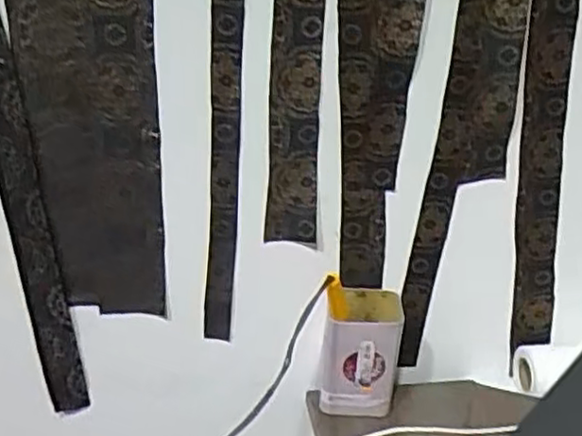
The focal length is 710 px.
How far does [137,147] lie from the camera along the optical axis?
0.622 meters

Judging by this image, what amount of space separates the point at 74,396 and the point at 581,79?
0.585m

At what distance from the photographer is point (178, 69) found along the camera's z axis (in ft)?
2.012

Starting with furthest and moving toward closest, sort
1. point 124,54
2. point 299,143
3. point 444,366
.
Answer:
point 444,366 > point 299,143 > point 124,54

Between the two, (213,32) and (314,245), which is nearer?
(213,32)

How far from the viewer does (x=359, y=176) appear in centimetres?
67.5

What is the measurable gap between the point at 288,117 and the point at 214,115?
0.215 feet

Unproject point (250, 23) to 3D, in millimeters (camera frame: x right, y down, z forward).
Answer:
(-34, -165, 602)

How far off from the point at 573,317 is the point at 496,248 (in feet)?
0.436

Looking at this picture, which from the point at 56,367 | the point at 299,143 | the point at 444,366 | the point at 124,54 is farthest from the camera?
the point at 444,366

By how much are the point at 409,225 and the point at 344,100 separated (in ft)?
0.486

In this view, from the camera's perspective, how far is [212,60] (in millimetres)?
601

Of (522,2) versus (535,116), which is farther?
(535,116)

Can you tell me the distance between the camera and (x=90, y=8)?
0.567m

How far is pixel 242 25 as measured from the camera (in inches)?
23.50

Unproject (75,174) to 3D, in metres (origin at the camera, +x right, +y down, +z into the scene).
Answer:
(-0.194, -0.040, 0.641)

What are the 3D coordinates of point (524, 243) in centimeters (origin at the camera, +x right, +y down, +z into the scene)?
(24.2, 2.7, 73.8)

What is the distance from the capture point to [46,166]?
0.642 metres

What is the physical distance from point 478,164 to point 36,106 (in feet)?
1.325

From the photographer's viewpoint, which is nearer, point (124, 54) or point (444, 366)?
point (124, 54)

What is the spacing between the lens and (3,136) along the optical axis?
60.3 centimetres

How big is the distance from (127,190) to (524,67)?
37.5cm

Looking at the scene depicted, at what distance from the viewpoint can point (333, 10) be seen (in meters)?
0.598
